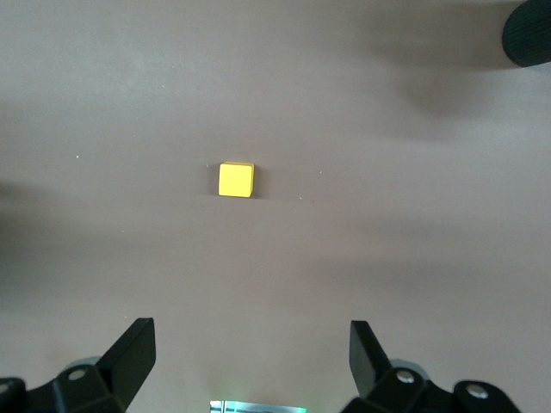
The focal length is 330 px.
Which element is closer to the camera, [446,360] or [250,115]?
[250,115]

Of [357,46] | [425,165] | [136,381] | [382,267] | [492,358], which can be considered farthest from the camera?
[492,358]

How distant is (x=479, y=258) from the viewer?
0.597 metres

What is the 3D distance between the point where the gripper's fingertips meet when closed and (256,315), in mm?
487

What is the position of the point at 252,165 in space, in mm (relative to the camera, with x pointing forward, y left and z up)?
(564, 42, 71)

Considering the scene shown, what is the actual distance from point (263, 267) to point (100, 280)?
30.7 centimetres

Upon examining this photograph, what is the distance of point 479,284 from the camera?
23.96 inches

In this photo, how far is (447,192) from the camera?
1.870 feet

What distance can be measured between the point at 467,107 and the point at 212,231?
0.476m

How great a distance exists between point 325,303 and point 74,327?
1.599 ft

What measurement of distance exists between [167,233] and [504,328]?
655 mm

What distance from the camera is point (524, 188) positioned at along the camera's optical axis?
22.32 inches

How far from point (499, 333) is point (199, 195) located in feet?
2.037

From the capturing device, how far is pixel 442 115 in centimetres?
54.1

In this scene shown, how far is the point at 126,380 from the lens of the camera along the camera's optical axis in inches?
4.81

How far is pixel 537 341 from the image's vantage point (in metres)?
0.634

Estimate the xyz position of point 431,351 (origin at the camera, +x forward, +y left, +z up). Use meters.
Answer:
(0.642, -0.299, -0.279)

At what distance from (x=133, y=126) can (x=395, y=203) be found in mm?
463

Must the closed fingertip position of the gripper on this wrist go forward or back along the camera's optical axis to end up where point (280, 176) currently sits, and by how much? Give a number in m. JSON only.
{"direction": "forward", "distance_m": 0.404}

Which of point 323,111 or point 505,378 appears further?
point 505,378

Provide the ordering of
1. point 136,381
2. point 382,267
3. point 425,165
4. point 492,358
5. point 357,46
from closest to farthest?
1. point 136,381
2. point 357,46
3. point 425,165
4. point 382,267
5. point 492,358

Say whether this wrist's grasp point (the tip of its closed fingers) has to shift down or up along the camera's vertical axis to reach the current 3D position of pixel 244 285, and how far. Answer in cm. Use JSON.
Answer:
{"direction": "down", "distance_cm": 8.3}

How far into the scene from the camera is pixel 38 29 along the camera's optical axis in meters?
0.519

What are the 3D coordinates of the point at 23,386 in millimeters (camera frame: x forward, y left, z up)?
(138, 106, -75)

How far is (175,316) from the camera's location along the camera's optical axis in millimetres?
631

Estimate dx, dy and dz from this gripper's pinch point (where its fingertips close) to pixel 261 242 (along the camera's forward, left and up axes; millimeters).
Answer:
(431, 18, -2)
